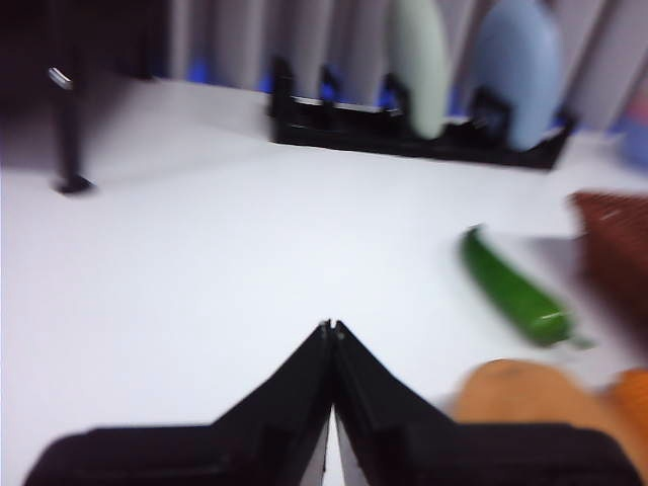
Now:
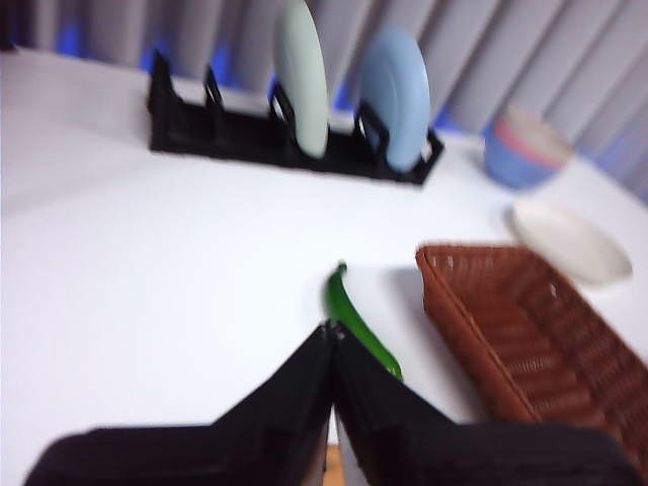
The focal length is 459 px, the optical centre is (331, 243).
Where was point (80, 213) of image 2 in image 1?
[211, 184]
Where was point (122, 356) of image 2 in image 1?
[255, 293]
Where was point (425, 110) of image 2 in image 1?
[554, 72]
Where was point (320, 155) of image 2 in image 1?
[438, 135]
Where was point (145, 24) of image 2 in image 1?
[262, 48]
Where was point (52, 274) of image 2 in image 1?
[187, 227]
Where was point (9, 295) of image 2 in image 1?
[150, 240]
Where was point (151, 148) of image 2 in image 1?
[271, 141]
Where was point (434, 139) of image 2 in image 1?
[564, 116]
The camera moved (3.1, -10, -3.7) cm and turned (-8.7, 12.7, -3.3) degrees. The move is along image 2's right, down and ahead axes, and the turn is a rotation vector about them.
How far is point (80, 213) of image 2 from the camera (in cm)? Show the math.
Match in image 1: (211, 184)
Lens distortion: small
Corrected for the turn = (211, 184) rotated by (8.7, -12.7, 3.3) degrees = (93, 91)
Shift in y = 91 - 213 = -122 px
Pixels from centre = 91 - 243 = -152 px
Depth = (focal length * move down - pixels from centre * move ahead) / shift = (459 * (-10) - (-152) * (-3.7)) / (-122) = (-4590 - 562.4) / (-122) = -5152.4 / (-122) = 42.2 cm
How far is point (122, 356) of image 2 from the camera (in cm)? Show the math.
Match in image 1: (255, 293)
Lens distortion: small
Corrected for the turn = (255, 293) rotated by (8.7, -12.7, 3.3) degrees = (144, 216)
Shift in y = 216 - 356 = -140 px
Pixels from centre = 216 - 243 = -27 px
Depth = (focal length * move down - pixels from centre * move ahead) / shift = (459 * (-10) - (-27) * (-3.7)) / (-140) = (-4590 - 99.9) / (-140) = -4689.9 / (-140) = 33.5 cm
